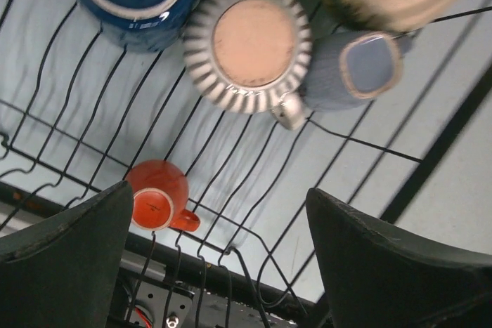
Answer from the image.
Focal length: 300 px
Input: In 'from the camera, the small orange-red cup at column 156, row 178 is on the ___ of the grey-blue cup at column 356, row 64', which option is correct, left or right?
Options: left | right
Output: left
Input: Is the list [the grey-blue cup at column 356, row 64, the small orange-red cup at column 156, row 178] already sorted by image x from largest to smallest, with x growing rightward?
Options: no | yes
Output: yes
